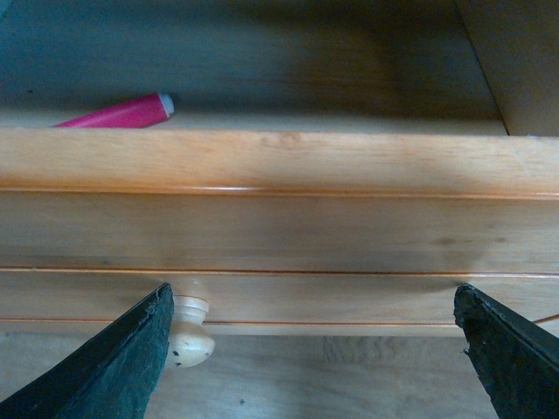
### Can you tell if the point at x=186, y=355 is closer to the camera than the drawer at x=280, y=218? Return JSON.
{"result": false}

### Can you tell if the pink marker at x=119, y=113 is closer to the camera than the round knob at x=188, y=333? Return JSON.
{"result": false}

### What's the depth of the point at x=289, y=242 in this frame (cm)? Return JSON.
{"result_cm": 7.3}

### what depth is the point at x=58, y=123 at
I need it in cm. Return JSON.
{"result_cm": 20.3}

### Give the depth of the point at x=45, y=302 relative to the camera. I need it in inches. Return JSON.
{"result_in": 4.6}

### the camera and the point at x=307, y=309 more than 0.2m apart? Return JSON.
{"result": false}

